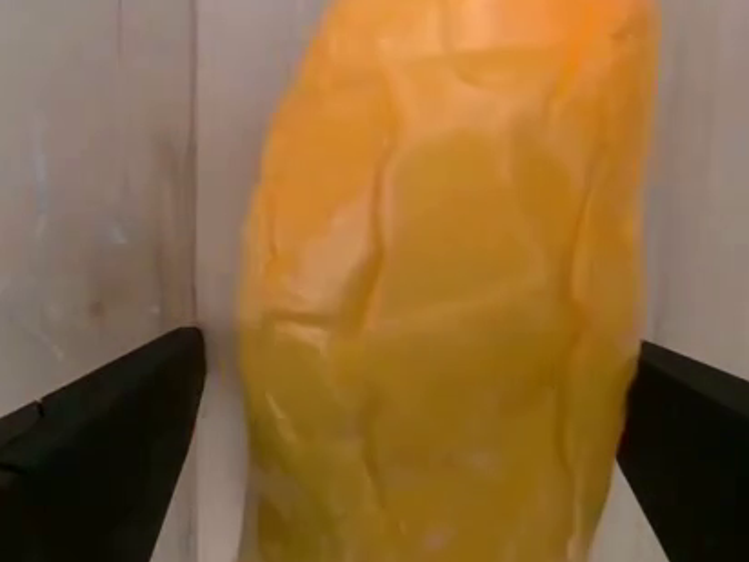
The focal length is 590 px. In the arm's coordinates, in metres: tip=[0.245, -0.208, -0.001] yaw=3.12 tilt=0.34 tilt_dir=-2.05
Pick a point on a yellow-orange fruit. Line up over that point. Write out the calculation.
Yellow-orange fruit: pixel (442, 251)
Where the gripper would land: (401, 359)
Error right in the picture ≈ -0.002 m
Error up in the picture ≈ 0.022 m
Picture right, in the arm's axes = (cos(yaw), sin(yaw)) = (cos(3.12), sin(3.12)) = (-1.000, 0.022)
Picture up, in the arm's axes = (-sin(yaw), cos(yaw)) = (-0.022, -1.000)
Move = error right × picture right + error up × picture up = -0.002 × (-1.000, 0.022) + 0.022 × (-0.022, -1.000) = (0.002, -0.022) m
Goal = tip + move = (0.245, -0.208) + (0.002, -0.022) = (0.247, -0.230) m
Length of the move = √(0.002² + (-0.022)²) = 0.022 m
Lined up to begin with (within 0.02 m)? 0.022 ≥ 0.02, so no
